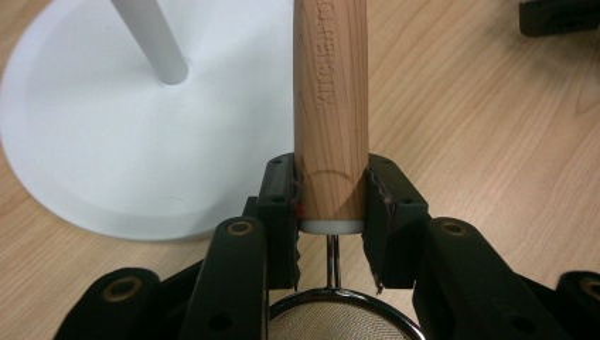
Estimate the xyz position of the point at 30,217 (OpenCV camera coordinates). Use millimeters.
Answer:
(-154, 27, 174)

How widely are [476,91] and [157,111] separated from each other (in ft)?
0.679

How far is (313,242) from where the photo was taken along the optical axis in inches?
6.85

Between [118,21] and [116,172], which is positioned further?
[118,21]

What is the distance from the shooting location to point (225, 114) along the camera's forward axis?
18.8 centimetres

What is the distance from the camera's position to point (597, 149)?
0.635ft

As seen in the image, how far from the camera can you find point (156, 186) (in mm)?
173

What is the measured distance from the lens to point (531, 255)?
173mm

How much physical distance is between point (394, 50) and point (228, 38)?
11.4 cm

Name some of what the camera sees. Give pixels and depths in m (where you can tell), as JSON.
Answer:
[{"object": "fine metal mesh", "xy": [333, 322]}, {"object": "handle", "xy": [330, 106], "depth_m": 0.094}]

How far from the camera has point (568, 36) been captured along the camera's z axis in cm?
22.1

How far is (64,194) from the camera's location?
17.1cm

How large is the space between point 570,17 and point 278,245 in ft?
0.745

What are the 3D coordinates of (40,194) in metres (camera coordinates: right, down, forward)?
(-0.146, 0.014, 0.171)

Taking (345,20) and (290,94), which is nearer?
(345,20)

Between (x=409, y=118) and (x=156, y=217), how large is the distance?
0.164 metres

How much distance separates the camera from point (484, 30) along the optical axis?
221mm

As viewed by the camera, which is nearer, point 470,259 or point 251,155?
point 470,259
